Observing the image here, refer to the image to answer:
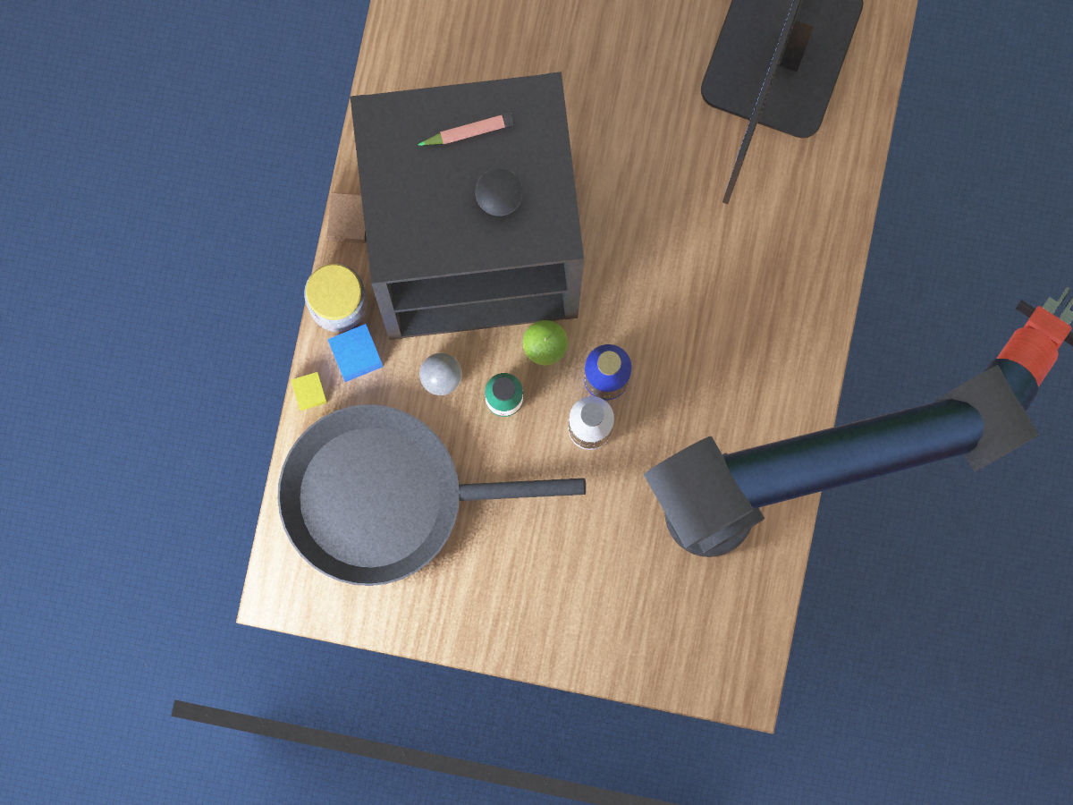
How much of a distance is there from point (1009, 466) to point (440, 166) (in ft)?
5.00

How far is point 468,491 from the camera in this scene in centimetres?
435.9

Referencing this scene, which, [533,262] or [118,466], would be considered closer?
[533,262]

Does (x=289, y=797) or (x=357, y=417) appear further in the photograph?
(x=289, y=797)

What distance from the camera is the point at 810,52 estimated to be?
446.4 cm

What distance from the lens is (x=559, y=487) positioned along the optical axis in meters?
4.34

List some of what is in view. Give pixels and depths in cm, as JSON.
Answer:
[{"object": "box", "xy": [346, 218], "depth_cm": 441.8}, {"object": "ball", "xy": [440, 374], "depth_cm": 436.7}]

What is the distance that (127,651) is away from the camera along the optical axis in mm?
5111

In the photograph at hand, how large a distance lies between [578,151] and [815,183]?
1.060 feet

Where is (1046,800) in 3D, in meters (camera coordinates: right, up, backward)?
(0.784, -0.612, -5.087)

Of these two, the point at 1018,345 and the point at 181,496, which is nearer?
the point at 1018,345

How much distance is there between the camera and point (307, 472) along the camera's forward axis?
440.4 centimetres

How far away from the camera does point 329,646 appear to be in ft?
16.77

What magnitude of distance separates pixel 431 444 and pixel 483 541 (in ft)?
0.48

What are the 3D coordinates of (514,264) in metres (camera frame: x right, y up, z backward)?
(-0.026, 0.164, -3.928)

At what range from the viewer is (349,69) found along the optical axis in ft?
17.11

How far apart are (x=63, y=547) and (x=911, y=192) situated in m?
1.43

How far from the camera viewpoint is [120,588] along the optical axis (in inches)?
201.64
